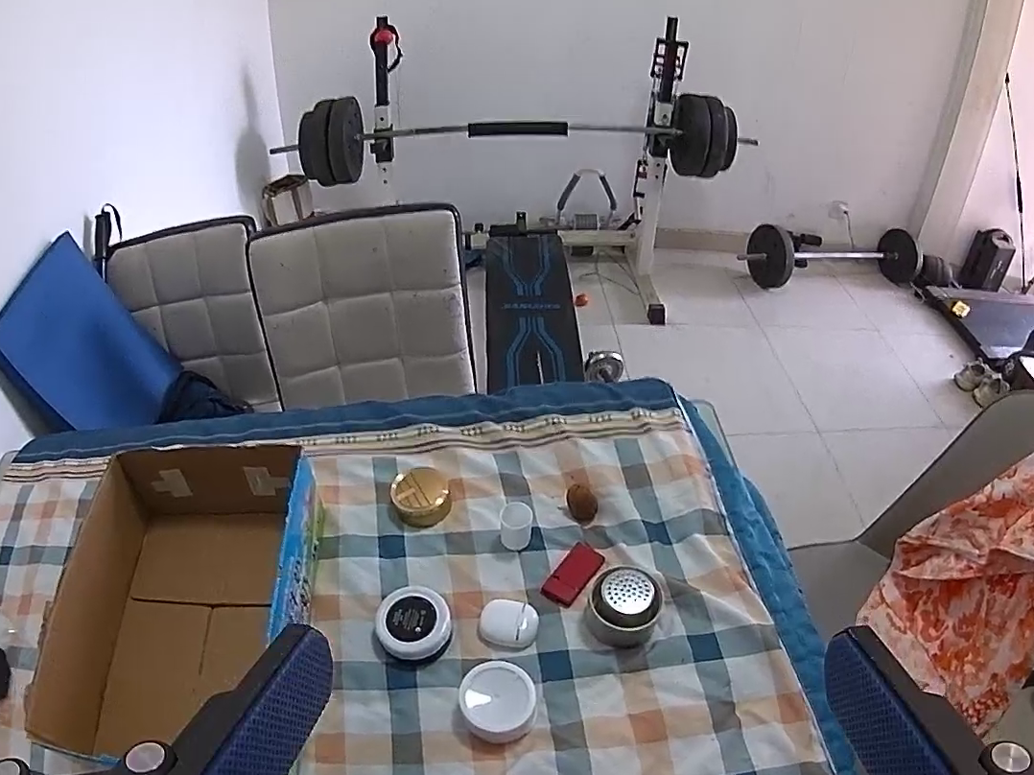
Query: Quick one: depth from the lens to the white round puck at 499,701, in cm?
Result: 48.8 centimeters
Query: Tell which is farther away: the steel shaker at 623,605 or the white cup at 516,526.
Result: the white cup
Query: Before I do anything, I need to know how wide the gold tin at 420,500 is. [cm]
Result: 7.0 centimeters
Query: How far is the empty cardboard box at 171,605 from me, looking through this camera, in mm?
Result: 535 millimeters
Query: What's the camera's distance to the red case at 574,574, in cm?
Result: 61.1 centimeters
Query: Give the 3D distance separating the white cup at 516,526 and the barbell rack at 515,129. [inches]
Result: 68.0 inches
